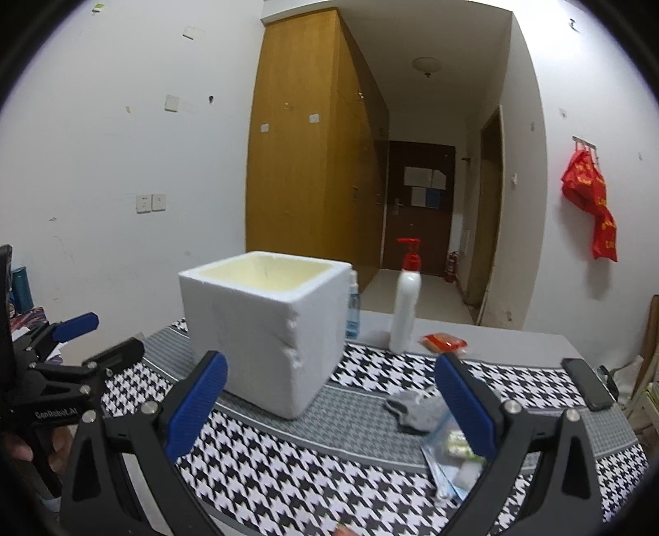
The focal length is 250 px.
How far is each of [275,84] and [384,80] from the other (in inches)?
69.04

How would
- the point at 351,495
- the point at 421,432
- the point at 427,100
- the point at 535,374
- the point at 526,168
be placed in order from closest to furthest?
the point at 351,495, the point at 421,432, the point at 535,374, the point at 526,168, the point at 427,100

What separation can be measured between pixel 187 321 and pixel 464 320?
8.242ft

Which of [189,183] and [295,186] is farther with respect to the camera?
[295,186]

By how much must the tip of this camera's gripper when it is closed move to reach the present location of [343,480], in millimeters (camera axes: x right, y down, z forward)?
(12, 165, 66)

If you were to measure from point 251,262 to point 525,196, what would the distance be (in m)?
1.669

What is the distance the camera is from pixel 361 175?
2.194 m

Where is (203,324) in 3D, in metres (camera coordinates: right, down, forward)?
(-0.158, 0.054, 0.284)

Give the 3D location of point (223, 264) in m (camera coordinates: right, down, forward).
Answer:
(-0.156, -0.024, 0.347)

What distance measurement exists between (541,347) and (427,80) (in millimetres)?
3018

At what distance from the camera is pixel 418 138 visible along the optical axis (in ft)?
10.788

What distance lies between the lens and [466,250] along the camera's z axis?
9.734ft

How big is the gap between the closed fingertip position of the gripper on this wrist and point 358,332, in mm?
377

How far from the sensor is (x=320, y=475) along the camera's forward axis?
7.92 inches

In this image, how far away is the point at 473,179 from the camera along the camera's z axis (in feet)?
8.548

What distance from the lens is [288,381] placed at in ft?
0.828

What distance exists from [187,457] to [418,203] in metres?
3.957

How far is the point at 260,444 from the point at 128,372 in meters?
0.271

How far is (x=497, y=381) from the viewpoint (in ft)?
1.085

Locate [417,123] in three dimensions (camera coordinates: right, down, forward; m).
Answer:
(1.368, -2.441, 3.216)

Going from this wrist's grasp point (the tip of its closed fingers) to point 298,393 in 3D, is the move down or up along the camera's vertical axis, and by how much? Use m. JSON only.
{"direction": "down", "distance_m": 0.091}

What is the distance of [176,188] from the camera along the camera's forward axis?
1074 millimetres

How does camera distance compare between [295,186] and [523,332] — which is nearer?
[523,332]

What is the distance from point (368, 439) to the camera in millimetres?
251

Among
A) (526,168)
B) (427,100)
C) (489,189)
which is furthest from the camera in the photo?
(427,100)

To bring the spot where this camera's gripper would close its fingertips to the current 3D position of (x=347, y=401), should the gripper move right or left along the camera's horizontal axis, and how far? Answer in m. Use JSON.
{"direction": "right", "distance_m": 0.023}

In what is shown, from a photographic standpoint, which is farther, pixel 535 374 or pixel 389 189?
pixel 389 189
